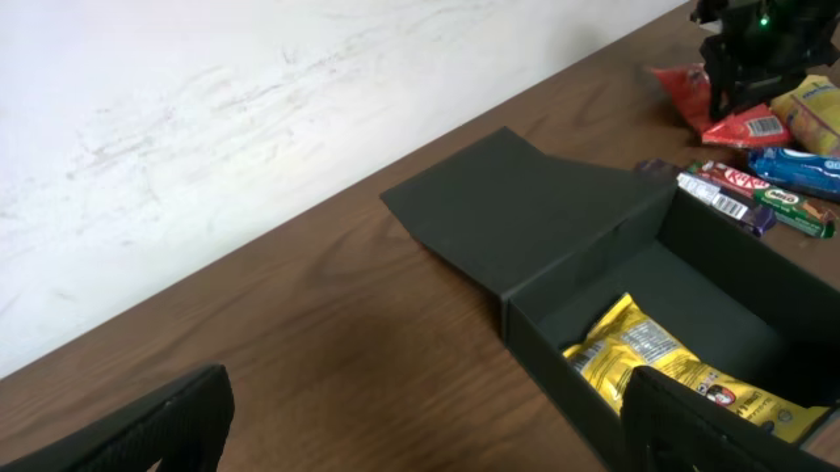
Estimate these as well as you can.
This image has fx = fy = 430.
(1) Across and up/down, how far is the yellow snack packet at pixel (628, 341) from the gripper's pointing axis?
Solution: right 169 mm, then down 159 mm
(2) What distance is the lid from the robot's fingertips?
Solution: about 387 mm
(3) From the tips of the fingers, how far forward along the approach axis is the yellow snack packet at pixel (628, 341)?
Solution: about 205 mm
